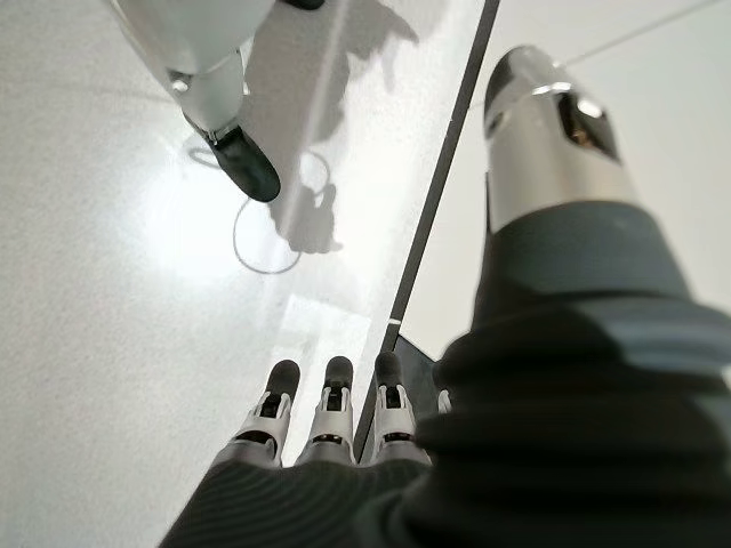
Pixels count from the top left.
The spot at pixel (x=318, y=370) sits 60 centimeters from the camera.
